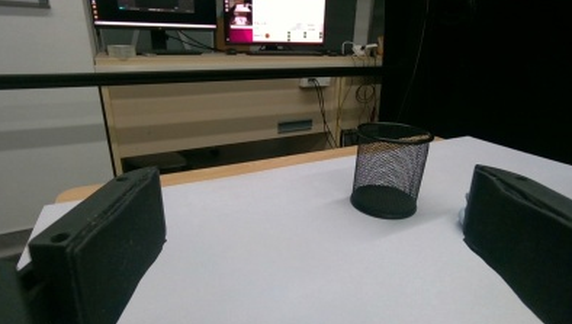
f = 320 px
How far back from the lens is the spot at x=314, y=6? 1.82 meters.
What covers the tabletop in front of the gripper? A plain white covering, like a large sheet of paper, lies over the tabletop.
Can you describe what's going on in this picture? Two dark gripper fingers reach in from the left and right over a white-topped table, where a black cup-shaped holder stands. Behind it, a wooden desk holds two switched-on monitors, with cables hanging nearby. A dark horizontal bar crosses the view in front of that desk.
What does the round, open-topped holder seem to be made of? It seems to be made of black metal mesh.
